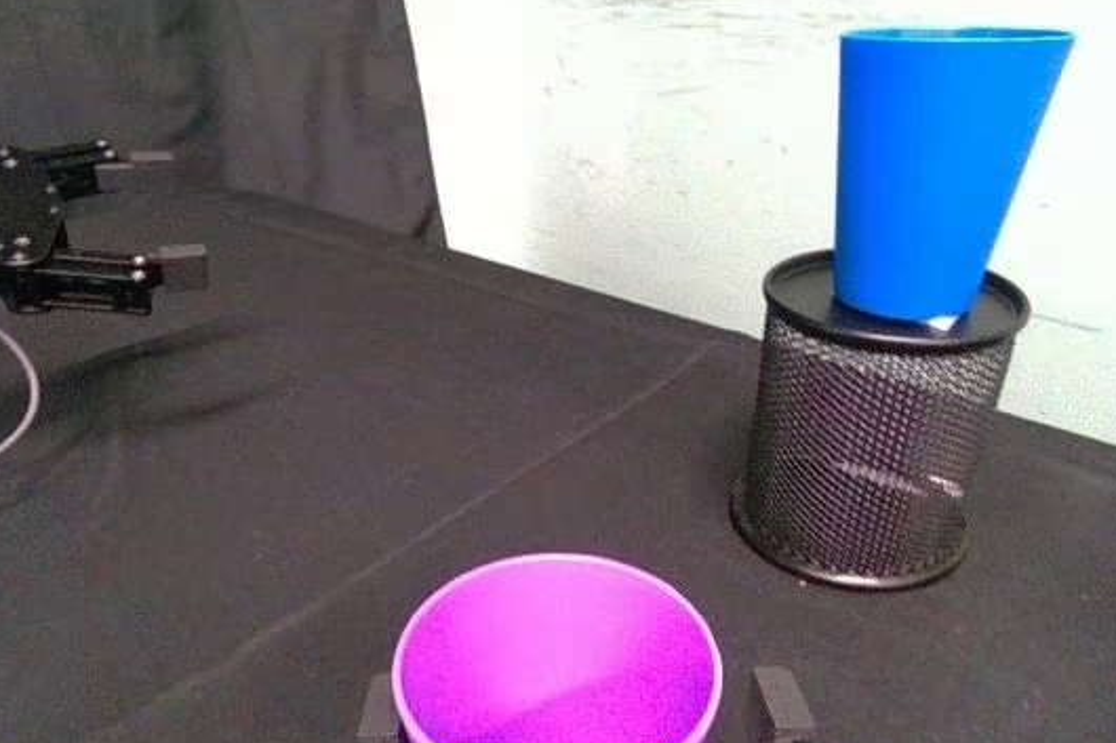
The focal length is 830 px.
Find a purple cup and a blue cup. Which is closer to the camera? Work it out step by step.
Purple cup: pixel (556, 680), depth: about 20.2 cm
Blue cup: pixel (940, 104), depth: about 22.6 cm
Compare the depths: 20.2 < 22.6
Answer: purple cup
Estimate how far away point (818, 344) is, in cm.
26.4
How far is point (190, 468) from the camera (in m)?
0.38
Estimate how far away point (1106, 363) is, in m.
0.60
